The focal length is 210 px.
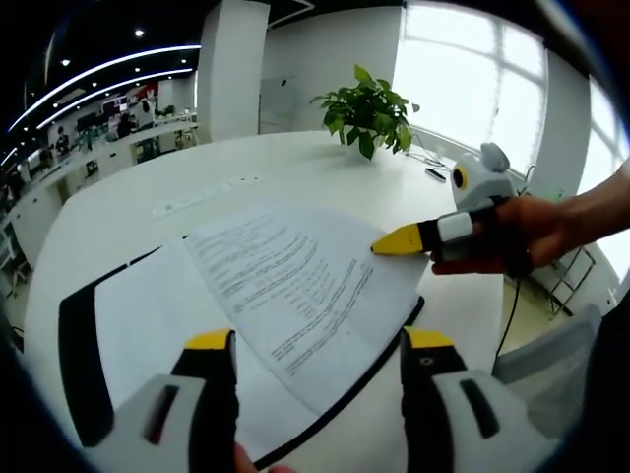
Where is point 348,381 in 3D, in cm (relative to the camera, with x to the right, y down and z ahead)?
(2.7, 12.8, 14.9)

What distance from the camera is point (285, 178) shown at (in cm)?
51.6

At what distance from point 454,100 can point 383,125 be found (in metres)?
1.853

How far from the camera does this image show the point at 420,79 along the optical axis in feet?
5.176

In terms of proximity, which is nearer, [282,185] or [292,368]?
[292,368]

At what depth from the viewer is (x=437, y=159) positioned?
4.054ft

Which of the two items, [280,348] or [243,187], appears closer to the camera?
[280,348]

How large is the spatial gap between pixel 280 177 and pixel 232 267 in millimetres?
332

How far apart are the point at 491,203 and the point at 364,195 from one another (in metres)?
0.348

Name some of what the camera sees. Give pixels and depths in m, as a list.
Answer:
- printed page [286,277]: 0.243 m

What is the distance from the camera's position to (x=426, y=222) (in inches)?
6.71

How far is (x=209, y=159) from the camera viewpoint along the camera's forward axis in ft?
2.074

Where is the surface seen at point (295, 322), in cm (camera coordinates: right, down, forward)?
(-2.2, 8.7, 19.6)

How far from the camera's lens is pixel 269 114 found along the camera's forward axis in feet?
9.903

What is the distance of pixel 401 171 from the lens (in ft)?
2.385

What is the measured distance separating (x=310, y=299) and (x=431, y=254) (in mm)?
139

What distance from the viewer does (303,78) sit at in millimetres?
2382

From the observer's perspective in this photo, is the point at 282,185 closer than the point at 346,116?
Yes
